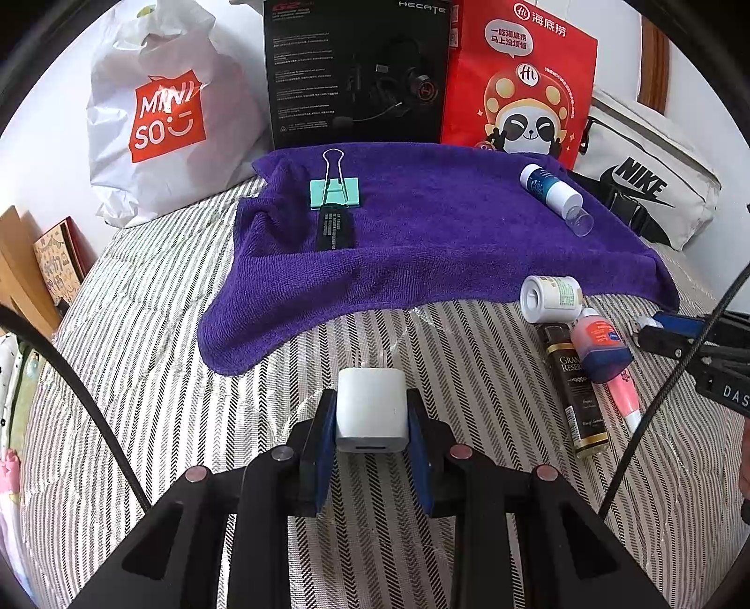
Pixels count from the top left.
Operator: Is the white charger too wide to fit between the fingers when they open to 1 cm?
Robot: yes
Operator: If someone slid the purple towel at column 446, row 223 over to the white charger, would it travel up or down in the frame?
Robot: down
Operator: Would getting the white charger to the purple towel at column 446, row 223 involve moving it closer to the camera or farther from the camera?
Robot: farther
